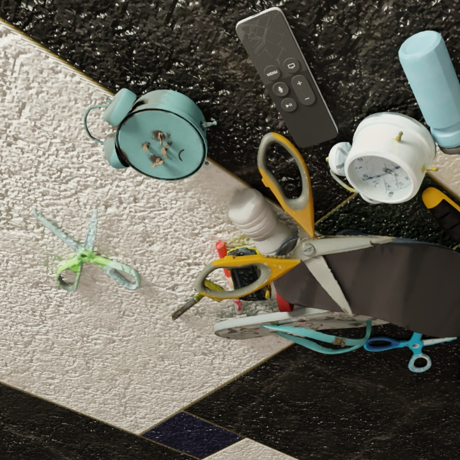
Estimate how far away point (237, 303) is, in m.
0.763
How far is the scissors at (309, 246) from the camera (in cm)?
62.7
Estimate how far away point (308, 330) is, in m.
0.759
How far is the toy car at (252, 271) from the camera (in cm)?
74.3
